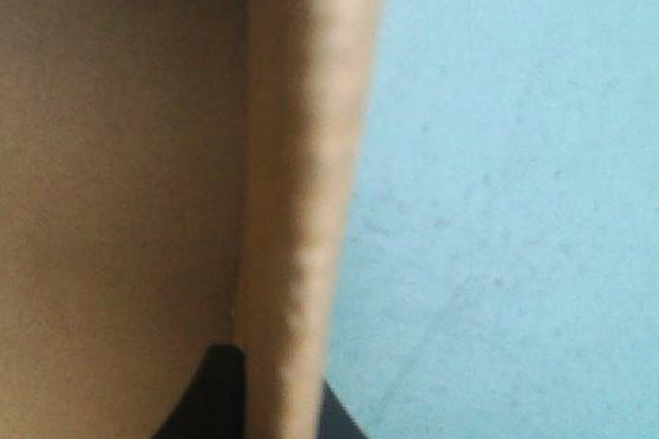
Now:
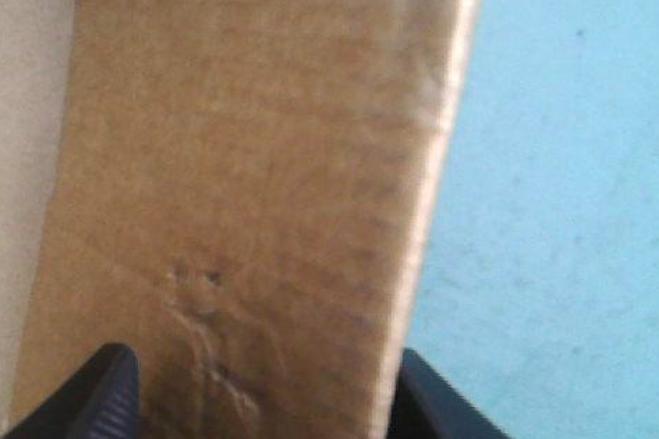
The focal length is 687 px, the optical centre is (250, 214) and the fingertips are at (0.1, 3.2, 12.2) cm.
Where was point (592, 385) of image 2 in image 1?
[517, 313]
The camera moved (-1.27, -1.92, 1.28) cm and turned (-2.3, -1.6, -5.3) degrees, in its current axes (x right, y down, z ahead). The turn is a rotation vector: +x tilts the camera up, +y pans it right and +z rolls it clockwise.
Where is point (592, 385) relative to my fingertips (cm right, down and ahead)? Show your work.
Match in image 1: (517, 313)
Lens distortion: small
With the camera's turn undone = (517, 313) rotated by (2.3, 1.6, 5.3) degrees = (529, 311)
Shift in y = 311 - 385 = -74 px
Pixels from centre = 311 - 214 = 97 px
Depth = (focal length * move down - pixels from centre * move ahead) / shift = (687 * (-1.92) - 97 * 1.28) / (-74) = (-1319.04 - 124.16) / (-74) = -1443.2 / (-74) = 19.5 cm
Right of the camera = (x - centre x) * depth / focal length = (592 - 250) * 19.5 / 687 = 9.7 cm
Down from the camera = (y - centre y) * depth / focal length = (385 - 214) * 19.5 / 687 = 4.9 cm
From the fingertips = (right, down, depth) - fingertips = (9.7, 4.9, 19.5) - (0.1, 3.2, 12.2) = (9.6, 1.7, 7.3) cm
Between the fingers? no
